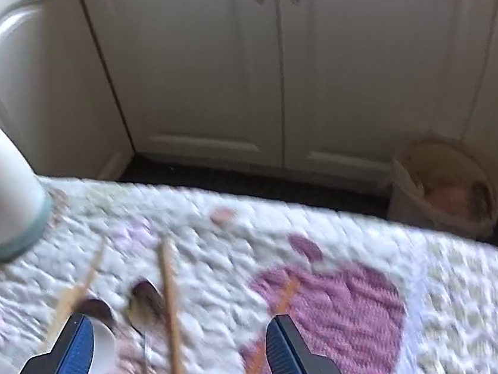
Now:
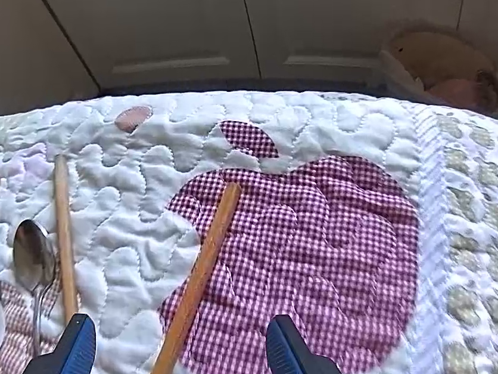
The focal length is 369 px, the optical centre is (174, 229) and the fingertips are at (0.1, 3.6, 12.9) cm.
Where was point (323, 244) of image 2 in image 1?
[346, 320]
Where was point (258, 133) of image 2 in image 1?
[312, 245]
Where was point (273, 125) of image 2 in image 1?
[323, 241]
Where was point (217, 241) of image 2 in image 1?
[282, 312]
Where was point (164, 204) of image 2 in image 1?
[245, 283]
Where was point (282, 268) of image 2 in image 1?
[320, 332]
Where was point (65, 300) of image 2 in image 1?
[172, 340]
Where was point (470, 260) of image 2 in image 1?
[435, 337]
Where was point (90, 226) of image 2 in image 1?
[190, 290]
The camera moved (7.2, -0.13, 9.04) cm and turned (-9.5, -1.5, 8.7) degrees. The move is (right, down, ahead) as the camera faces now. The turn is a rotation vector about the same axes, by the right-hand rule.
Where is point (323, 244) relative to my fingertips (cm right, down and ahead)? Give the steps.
In image 1: (346, 320)
Lens distortion: too large to triangulate
Depth by eye ≈ 16.0 cm
Right of the camera ≈ 6.9 cm
Down from the camera ≈ 0.7 cm
From the fingertips = (right, down, depth) − fingertips = (6.9, 0.7, 16.0) − (0.1, 3.6, 12.9) = (6.8, -2.9, 3.1) cm
Would the fingertips close on that exact spot? no
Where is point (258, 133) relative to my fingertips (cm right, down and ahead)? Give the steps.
In image 1: (312, 245)
Lens distortion: too large to triangulate
Depth by eye ≈ 19.1 cm
Right of the camera ≈ 4.5 cm
Down from the camera ≈ -5.2 cm
From the fingertips = (right, down, depth) − fingertips = (4.5, -5.2, 19.1) − (0.1, 3.6, 12.9) = (4.4, -8.8, 6.2) cm
Would the fingertips close on that exact spot? no
